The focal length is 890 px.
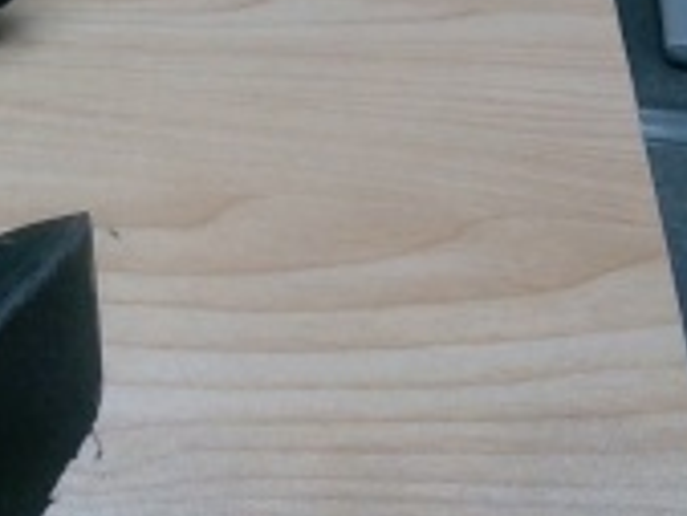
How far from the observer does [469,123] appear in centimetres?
22.1

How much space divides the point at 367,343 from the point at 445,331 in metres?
0.015

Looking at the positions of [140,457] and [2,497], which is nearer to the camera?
[2,497]

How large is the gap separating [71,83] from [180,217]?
0.217ft

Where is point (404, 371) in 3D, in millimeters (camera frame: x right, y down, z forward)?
(11, 21, 164)

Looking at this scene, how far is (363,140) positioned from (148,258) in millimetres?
62

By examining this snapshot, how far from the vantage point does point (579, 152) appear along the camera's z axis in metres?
0.213

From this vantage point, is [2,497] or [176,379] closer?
[2,497]

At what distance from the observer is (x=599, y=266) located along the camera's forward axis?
18.4 cm

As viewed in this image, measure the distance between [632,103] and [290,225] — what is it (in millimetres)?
98

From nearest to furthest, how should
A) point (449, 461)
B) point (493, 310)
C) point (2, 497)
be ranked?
point (2, 497) < point (449, 461) < point (493, 310)

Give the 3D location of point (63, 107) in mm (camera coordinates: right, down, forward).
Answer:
(-72, -39, 226)

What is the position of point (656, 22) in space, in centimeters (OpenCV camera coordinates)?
(52.4, -39.5, 145.8)

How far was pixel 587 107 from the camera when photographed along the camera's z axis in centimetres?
22.6

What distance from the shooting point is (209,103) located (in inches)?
8.95

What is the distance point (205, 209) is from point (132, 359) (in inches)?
1.73

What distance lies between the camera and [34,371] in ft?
0.265

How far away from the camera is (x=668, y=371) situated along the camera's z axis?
6.42 inches

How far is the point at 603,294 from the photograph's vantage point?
0.584 ft

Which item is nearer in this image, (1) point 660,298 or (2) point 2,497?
(2) point 2,497

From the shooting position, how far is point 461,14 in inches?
10.34

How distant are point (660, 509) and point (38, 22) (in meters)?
0.215

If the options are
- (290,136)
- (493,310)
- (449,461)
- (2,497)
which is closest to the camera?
(2,497)
